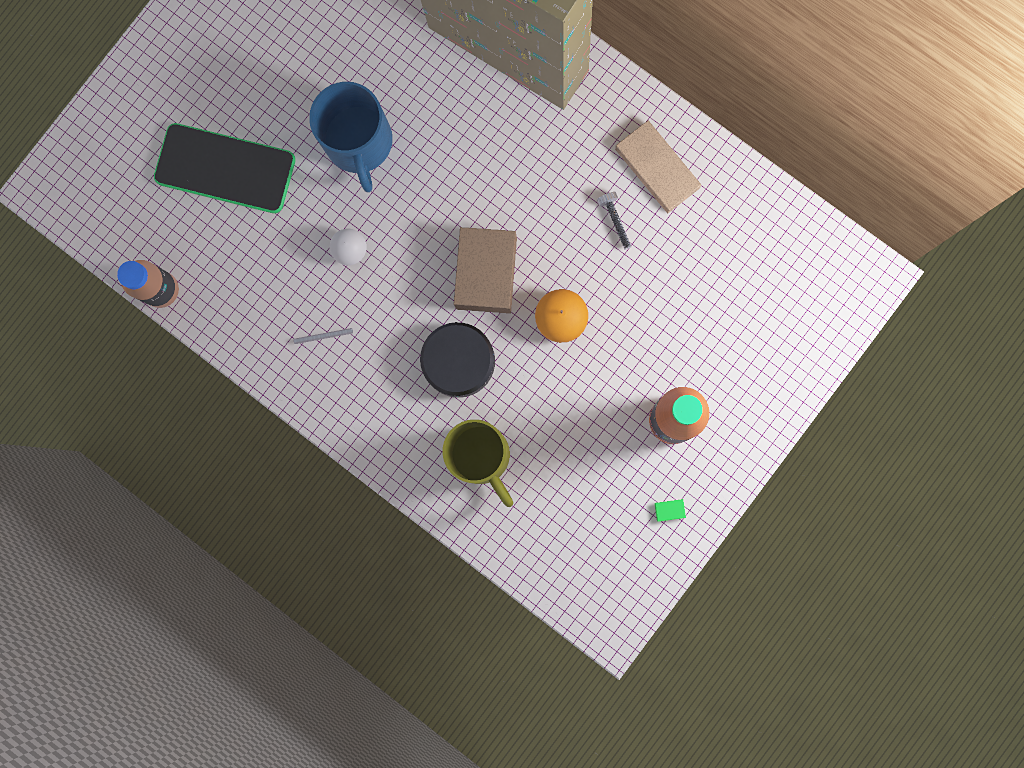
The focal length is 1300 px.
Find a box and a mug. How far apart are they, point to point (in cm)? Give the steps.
Box: pixel (658, 166), depth ≈ 150.7 cm
Mug: pixel (478, 455), depth ≈ 150.2 cm
Offset across the image ≈ 39.5 cm
Depth offset = 150.7 - 150.2 = 0.5 cm
Distance = sqrt(offset across the image^2 + depth offset^2) = sqrt(39.5^2 + 0.5^2) = 39.5 cm
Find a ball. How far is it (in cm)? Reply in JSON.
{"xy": [348, 246], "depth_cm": 149.1}
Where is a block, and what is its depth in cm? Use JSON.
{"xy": [670, 510], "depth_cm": 148.1}
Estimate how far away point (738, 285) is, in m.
1.511
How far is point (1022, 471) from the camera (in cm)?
234.7
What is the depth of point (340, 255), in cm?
149.6
